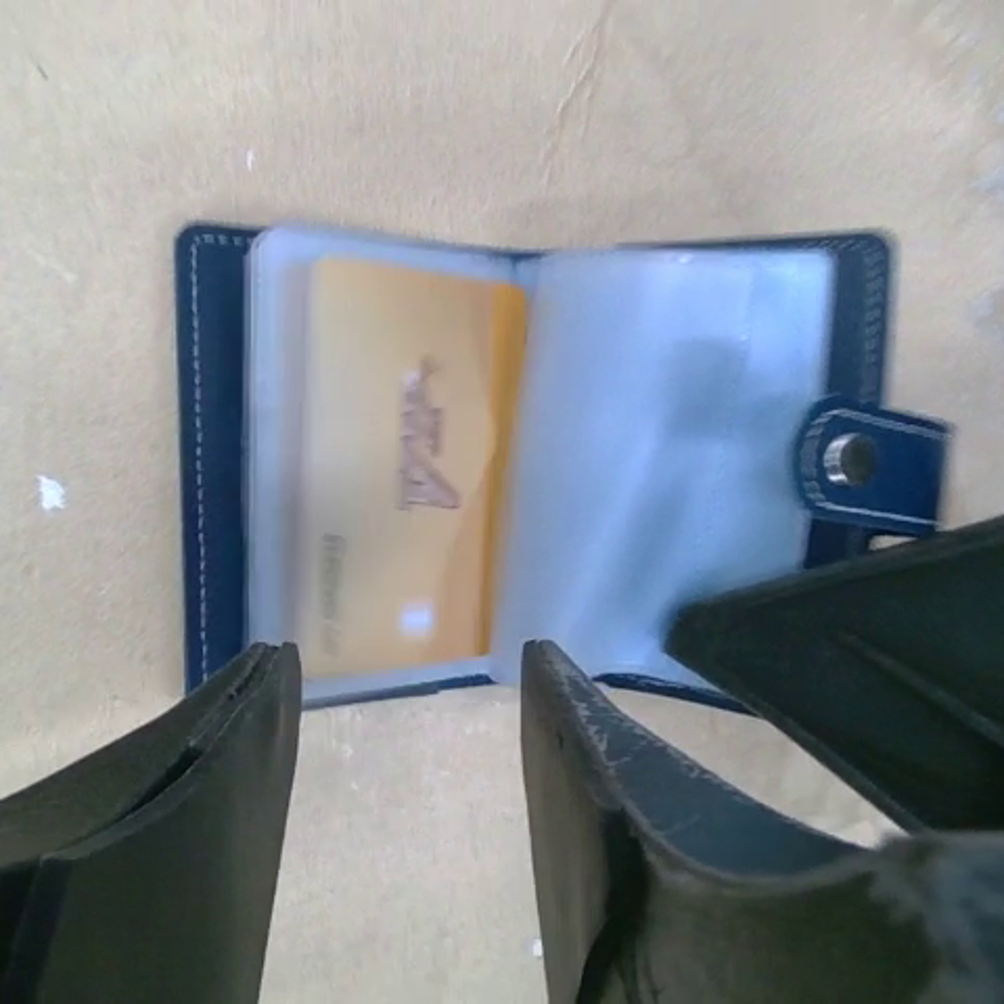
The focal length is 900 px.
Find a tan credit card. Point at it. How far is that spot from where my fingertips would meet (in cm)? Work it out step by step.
Where the fingertips would meet: pixel (407, 663), depth ≈ 14.8 cm
Tan credit card: pixel (413, 333), depth ≈ 19.3 cm
Ahead = object depth - fingertip depth = 19.3 - 14.8 = 4.5 cm
Right of the fingertips ≈ -0.1 cm
Down from the fingertips ≈ -6.3 cm
Straight-line distance = √(ahead² + right² + down²) = √(4.5² + (-0.1)² + (-6.3)²) = 7.7 cm
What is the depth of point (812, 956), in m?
0.044
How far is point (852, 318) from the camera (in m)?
0.179
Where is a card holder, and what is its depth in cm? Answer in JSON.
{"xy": [894, 490], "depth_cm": 16.2}
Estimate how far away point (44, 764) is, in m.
0.187
